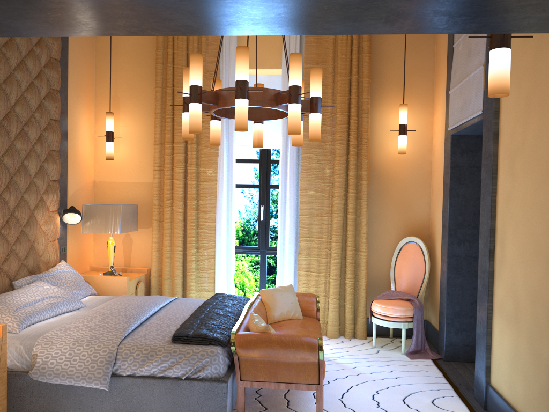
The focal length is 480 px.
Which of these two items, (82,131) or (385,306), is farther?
(82,131)

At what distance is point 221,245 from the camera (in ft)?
17.5

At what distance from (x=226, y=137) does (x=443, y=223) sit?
251cm

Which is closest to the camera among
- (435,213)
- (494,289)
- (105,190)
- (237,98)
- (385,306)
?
(237,98)

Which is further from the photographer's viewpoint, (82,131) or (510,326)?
(82,131)

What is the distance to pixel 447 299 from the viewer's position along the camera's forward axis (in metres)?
4.54

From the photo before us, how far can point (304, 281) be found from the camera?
5.31 m

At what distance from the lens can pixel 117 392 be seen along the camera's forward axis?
3.09 m

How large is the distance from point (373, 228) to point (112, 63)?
3.58 meters

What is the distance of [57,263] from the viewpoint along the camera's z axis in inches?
184

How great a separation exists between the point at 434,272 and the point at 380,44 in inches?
102

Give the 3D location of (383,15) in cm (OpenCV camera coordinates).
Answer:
(35, -65, 155)

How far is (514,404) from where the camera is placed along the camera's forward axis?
307 cm

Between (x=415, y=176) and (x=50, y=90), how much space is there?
3866 millimetres

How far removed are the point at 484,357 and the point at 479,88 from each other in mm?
2046

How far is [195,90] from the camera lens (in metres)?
3.20

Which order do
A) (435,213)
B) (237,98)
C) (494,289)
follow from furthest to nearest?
1. (435,213)
2. (494,289)
3. (237,98)

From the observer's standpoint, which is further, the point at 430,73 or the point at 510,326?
the point at 430,73

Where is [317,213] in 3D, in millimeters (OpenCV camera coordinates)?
(479, -31, 5279)

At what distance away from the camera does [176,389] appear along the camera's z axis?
306 cm

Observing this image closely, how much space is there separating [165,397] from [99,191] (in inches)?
127

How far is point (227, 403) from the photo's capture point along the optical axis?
3.04 metres

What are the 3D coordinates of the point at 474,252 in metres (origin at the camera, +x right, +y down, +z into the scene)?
(1.89, 0.34, 4.50)
